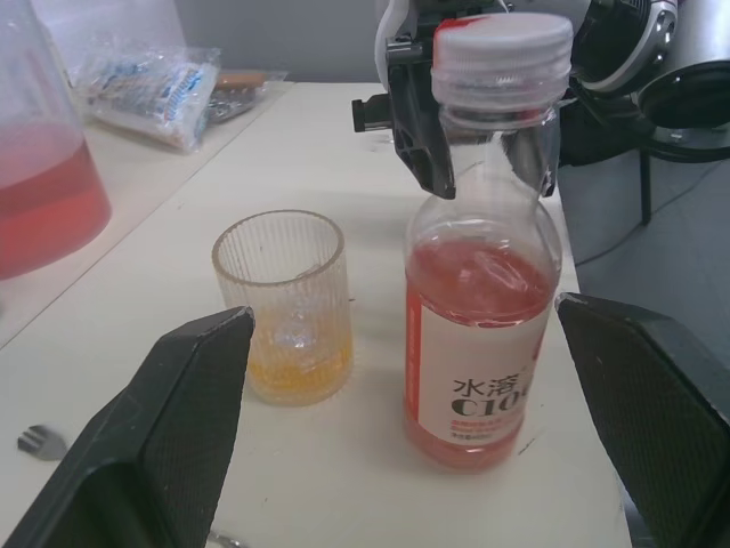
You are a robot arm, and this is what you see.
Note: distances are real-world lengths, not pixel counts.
Operator: The point at (512, 267) and the point at (180, 109): distance? Tell me briefly.
Robot: About 49.4 cm, straight-line.
Operator: What's the z-distance of the point at (424, 498) from the camera? Tell me briefly.
Robot: Depth: 21.7 cm.
Operator: So how far away from us is the point at (582, 348) in this picture? Tell me briefly.
Robot: Approximately 8.9 cm.
Operator: Does the point at (308, 434) lie beyond 11 cm of the camera?
Robot: Yes.
Operator: What's the camera's distance to the point at (191, 154)? Tell me briefly.
Robot: 54.8 cm from the camera.
Operator: depth from camera for the point at (180, 109)
Tell me briefly.
Robot: Somewhere near 53.0 cm.
